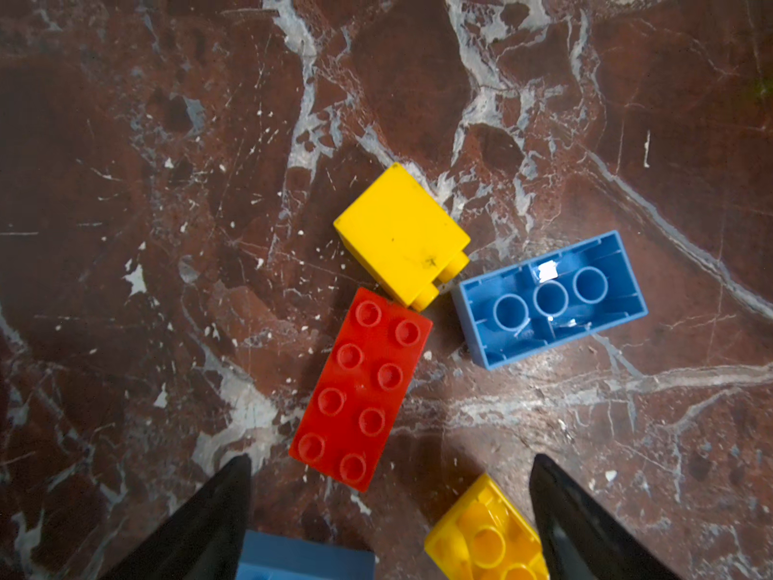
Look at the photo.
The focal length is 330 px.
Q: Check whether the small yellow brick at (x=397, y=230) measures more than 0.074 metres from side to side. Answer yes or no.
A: No
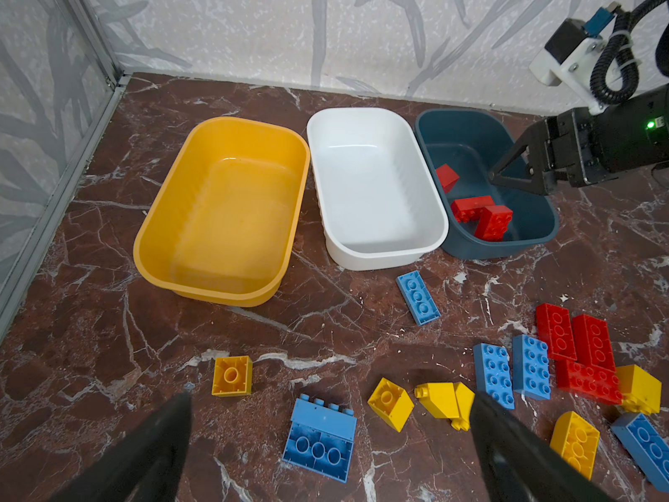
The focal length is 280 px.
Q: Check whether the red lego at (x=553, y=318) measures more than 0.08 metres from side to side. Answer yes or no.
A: No
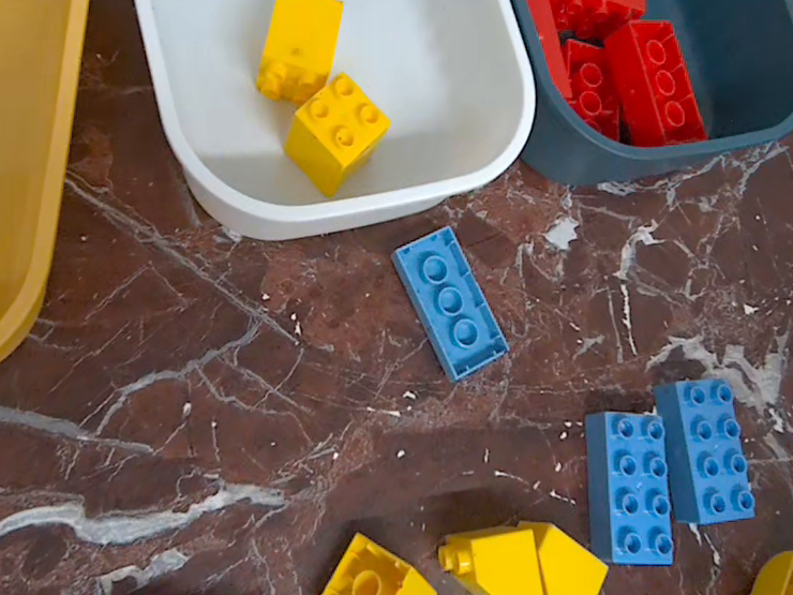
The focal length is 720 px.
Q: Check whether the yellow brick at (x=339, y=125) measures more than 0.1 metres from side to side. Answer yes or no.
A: No
